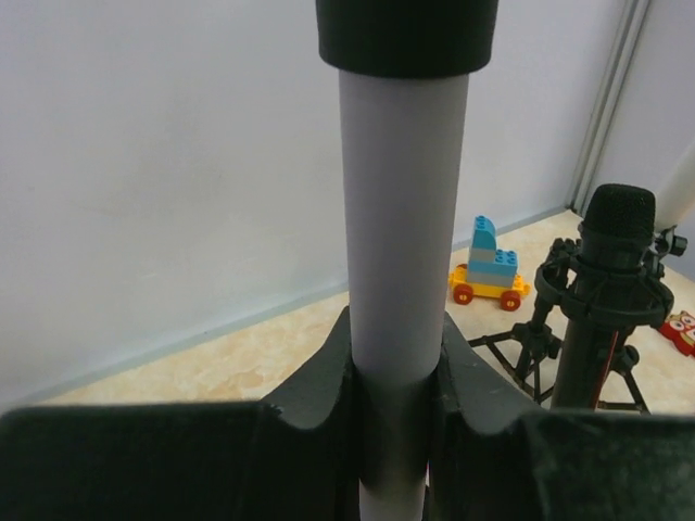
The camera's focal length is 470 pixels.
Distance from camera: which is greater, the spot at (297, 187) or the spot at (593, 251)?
I think the spot at (297, 187).
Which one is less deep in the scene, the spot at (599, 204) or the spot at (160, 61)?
It looks like the spot at (599, 204) is nearer.
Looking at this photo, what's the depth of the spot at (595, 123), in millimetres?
It's about 787 millimeters away.
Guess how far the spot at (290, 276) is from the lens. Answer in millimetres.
Roughly 650 millimeters from the viewpoint.
